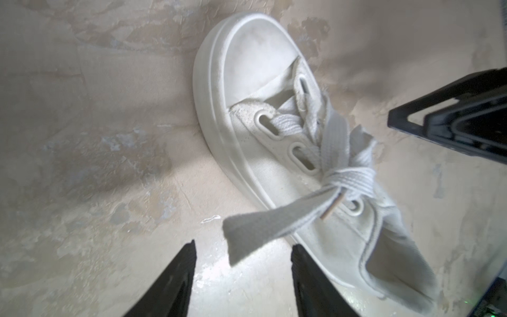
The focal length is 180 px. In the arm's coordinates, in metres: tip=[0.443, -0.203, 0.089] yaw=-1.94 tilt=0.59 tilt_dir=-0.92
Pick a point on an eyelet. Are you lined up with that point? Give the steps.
Eyelet: at (263, 112)
Where the gripper would land: (215, 216)
Error right in the image ≈ 0.021 m
Error up in the image ≈ 0.077 m
Image right, in the arm's axes = (cos(yaw), sin(yaw)) = (cos(-1.94), sin(-1.94)) = (-0.361, -0.933)
Image up, in the arm's axes = (-sin(yaw), cos(yaw)) = (0.933, -0.361)
Move = error right × image right + error up × image up = 0.021 × (-0.361, -0.933) + 0.077 × (0.933, -0.361) = (0.064, -0.047) m
New position = tip + move = (0.443, -0.203) + (0.064, -0.047) = (0.507, -0.250) m
Length of the move = √(0.064² + (-0.047)²) = 0.079 m
Lined up (within 0.02 m)? 0.079 ≥ 0.02, so no
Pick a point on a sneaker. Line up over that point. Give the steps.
Sneaker: at (287, 152)
Where the gripper would land: (215, 216)
Error right in the image ≈ 0.038 m
Error up in the image ≈ 0.052 m
Image right, in the arm's axes = (cos(yaw), sin(yaw)) = (cos(-1.94), sin(-1.94)) = (-0.361, -0.933)
Image up, in the arm's axes = (-sin(yaw), cos(yaw)) = (0.933, -0.361)
Move = error right × image right + error up × image up = 0.038 × (-0.361, -0.933) + 0.052 × (0.933, -0.361) = (0.035, -0.054) m
New position = tip + move = (0.443, -0.203) + (0.035, -0.054) = (0.478, -0.257) m
Length of the move = √(0.035² + (-0.054)²) = 0.064 m
Lined up to begin with (within 0.02 m)? 0.064 ≥ 0.02, so no
